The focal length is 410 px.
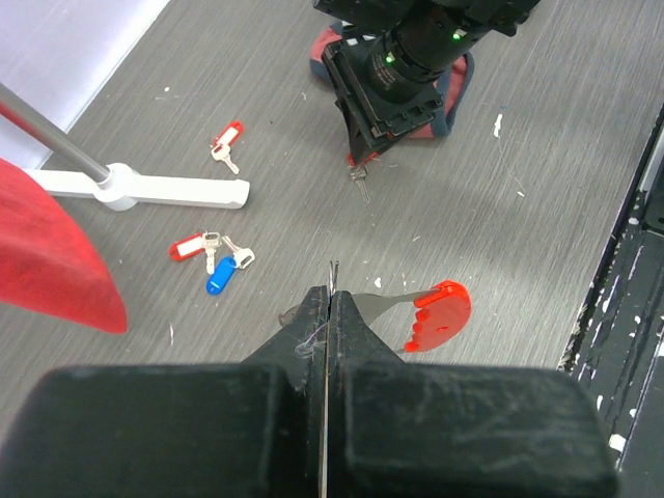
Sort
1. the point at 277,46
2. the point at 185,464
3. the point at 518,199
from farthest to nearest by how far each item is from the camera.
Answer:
1. the point at 277,46
2. the point at 518,199
3. the point at 185,464

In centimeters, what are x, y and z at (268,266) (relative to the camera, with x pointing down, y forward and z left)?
(1.8, 46.7, 7.3)

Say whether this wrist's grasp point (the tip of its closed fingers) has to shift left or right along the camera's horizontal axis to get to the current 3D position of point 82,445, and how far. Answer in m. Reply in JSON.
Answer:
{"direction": "left", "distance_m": 0.017}

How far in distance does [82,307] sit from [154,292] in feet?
0.589

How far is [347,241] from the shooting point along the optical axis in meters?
0.460

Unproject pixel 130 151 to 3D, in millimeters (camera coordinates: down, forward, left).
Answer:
(-136, 557, 279)

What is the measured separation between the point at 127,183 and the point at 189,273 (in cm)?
14.5

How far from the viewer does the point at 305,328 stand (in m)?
0.103

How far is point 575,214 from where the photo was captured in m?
0.425

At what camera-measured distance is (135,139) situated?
22.17 inches

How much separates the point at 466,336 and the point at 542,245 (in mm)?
125

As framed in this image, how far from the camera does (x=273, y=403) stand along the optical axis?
0.133 feet

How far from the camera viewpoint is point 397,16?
26.4cm

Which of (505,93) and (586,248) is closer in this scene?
(586,248)

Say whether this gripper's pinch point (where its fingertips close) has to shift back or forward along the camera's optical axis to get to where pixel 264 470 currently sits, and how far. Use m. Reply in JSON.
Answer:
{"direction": "back", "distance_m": 0.114}

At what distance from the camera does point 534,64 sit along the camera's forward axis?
49.1 centimetres

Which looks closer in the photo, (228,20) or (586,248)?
(586,248)

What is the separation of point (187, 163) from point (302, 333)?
49.0 cm

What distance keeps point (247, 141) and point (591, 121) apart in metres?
0.410

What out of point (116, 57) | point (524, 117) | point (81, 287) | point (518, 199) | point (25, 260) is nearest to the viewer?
point (25, 260)

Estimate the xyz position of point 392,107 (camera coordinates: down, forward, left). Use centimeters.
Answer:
(-12.6, 35.6, -5.3)

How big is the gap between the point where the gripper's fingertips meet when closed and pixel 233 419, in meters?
0.117

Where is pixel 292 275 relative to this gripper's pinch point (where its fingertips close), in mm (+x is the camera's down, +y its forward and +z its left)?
(11, 309, 43)

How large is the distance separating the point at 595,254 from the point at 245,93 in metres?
0.467

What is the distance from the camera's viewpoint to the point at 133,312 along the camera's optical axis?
0.477 m

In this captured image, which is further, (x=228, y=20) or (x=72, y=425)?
(x=228, y=20)

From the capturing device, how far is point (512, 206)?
17.30 inches
